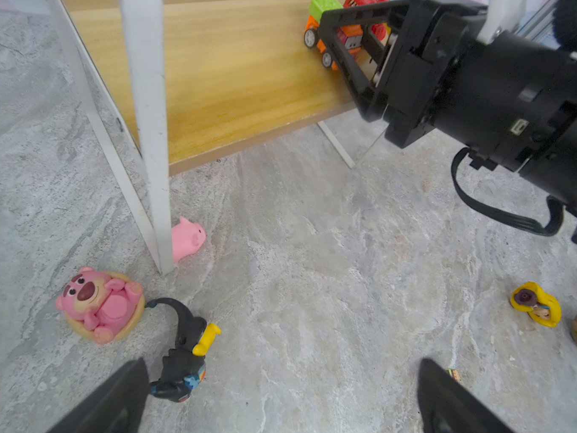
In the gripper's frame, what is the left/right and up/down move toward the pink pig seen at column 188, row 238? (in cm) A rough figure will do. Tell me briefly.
Move the gripper 9 cm left and 6 cm down.

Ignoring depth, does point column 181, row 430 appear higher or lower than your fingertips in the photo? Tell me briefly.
In the photo, point column 181, row 430 appears lower than the fingertips.

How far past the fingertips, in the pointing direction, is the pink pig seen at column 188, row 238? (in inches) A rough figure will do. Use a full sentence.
In the gripper's forward direction, the gap from the tips to the pink pig seen at column 188, row 238 measures 7 in.

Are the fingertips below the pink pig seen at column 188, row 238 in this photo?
Yes.

